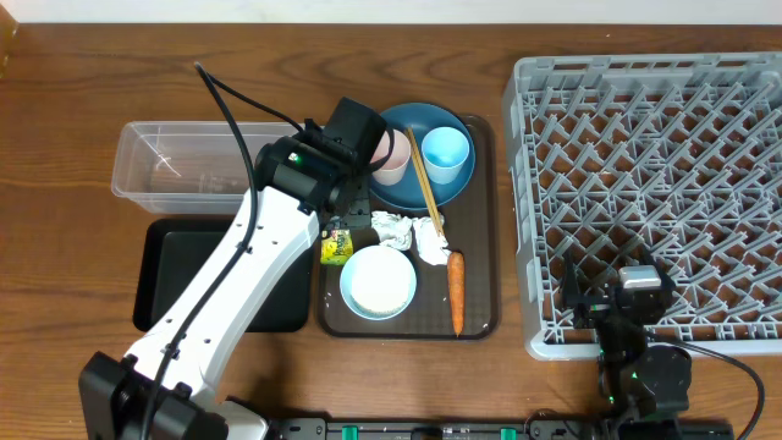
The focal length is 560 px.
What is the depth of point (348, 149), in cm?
55.0
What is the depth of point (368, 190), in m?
0.674
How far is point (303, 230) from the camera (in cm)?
47.5
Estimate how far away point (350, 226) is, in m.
0.670
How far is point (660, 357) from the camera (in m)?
0.598
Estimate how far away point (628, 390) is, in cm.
63.2
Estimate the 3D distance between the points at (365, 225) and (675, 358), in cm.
37.1
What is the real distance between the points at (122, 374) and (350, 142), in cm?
28.5
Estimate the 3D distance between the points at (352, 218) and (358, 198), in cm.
2.5
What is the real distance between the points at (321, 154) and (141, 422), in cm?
26.4
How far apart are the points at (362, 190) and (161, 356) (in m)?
0.327
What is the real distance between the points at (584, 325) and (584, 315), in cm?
4.9
